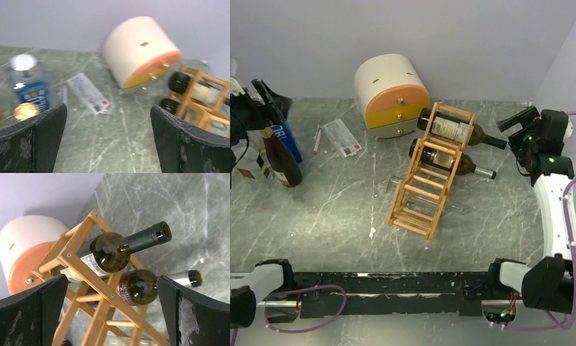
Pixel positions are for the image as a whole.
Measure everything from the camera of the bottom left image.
Relative to the camera, pixel (53, 253) sits at a depth of 33 cm.
Relative to the camera, pixel (70, 329) sits at a depth of 70 cm.
Relative to the camera, the rack at (83, 268) sits at a depth of 25 cm.
Relative to the camera, pixel (104, 190) sits at a depth of 50 cm.
Relative to the camera, pixel (137, 255) sits at a depth of 42 cm.
